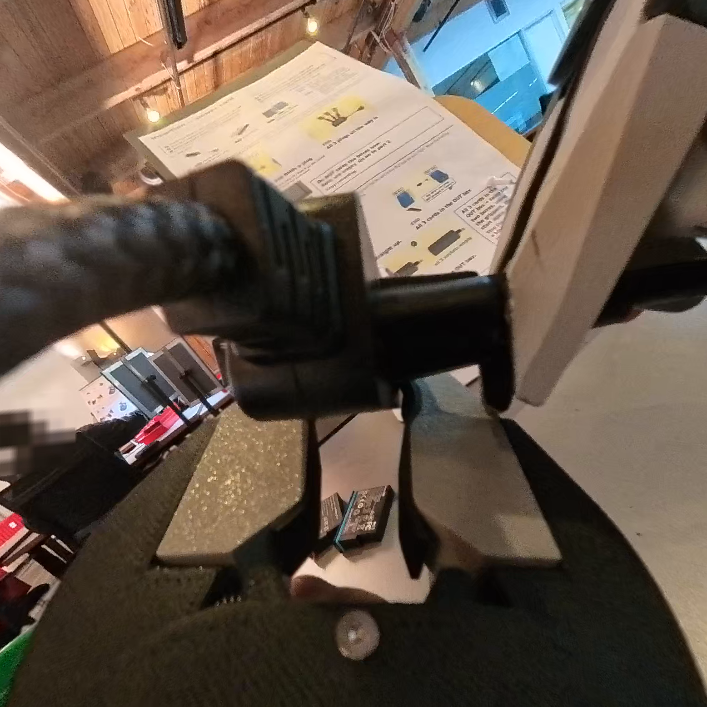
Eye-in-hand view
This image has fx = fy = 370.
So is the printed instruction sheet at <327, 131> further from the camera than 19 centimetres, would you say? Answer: yes
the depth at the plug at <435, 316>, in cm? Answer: around 8.0 centimetres
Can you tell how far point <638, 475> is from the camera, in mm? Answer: around 196 millimetres
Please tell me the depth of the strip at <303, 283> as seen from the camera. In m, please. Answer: around 0.058 metres
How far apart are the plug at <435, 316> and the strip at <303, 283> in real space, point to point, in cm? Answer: around 3.4 centimetres
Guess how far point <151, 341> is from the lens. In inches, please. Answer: around 183.7 inches
